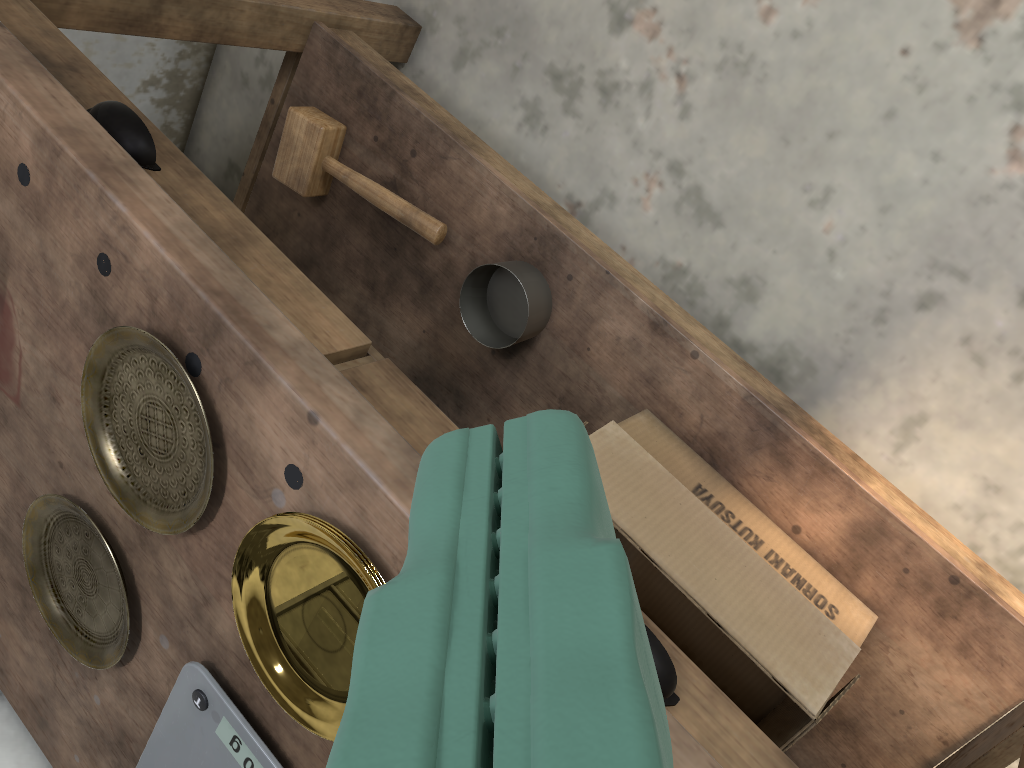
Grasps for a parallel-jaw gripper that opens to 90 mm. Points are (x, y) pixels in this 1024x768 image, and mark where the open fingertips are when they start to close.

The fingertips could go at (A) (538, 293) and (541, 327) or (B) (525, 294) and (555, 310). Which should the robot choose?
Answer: B

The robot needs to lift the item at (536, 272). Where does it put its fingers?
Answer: [[525, 307], [556, 297]]

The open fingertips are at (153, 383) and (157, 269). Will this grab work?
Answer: No

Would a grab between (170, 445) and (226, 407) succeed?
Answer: Yes

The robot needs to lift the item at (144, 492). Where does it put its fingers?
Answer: [[164, 436], [171, 329]]

